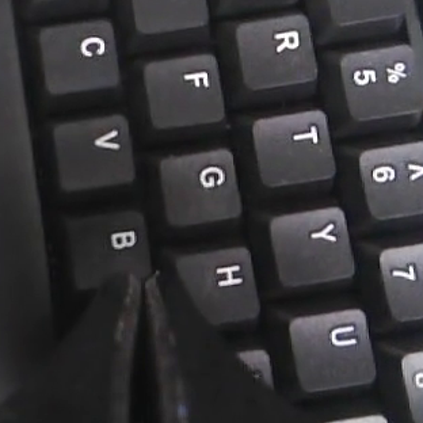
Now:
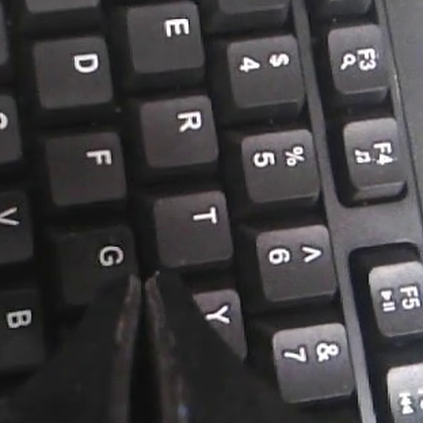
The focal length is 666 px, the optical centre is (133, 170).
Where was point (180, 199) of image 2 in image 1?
[281, 120]
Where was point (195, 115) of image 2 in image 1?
[293, 36]
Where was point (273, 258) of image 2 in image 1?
[377, 176]
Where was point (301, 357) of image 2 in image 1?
[411, 275]
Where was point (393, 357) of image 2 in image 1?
out of view
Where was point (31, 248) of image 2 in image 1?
[133, 170]
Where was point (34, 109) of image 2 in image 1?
[131, 34]
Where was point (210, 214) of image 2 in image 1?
[311, 134]
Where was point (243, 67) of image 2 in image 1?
out of view
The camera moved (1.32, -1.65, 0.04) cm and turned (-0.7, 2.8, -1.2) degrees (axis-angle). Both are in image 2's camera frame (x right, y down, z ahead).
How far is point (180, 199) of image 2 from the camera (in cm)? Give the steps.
Same point in image 1: (281, 120)
Lens distortion: small
With the camera's turn undone = (281, 120) rotated by (0.7, -2.8, 1.2) degrees = (248, 115)
Parallax in y = 115 - 199 = -84 px
Pixels from centre = 115 - 170 = -55 px
Depth = (focal length · move down - pixels from centre · move ahead) / parallax = (666 · (-1.65) - (-55) · 0.04) / (-84) = (-1098.9 - (-2.2)) / (-84) = -1096.7 / (-84) = 13.1 cm
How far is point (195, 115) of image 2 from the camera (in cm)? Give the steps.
Same point in image 1: (293, 36)
Lens distortion: small
With the camera's turn undone = (293, 36) rotated by (0.7, -2.8, 1.2) degrees = (262, 32)
Parallax in y = 32 - 115 = -83 px
Pixels from centre = 32 - 170 = -138 px
Depth = (focal length · move down - pixels from centre · move ahead) / parallax = (666 · (-1.65) - (-138) · 0.04) / (-83) = (-1098.9 - (-5.52)) / (-83) = -1093.38 / (-83) = 13.2 cm
